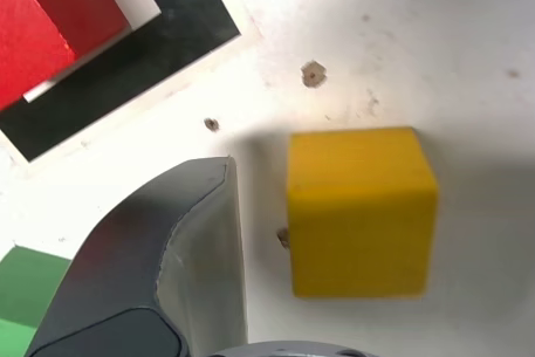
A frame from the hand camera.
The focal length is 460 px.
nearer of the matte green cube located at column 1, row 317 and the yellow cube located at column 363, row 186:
The yellow cube
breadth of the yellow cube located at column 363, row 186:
4.0 cm
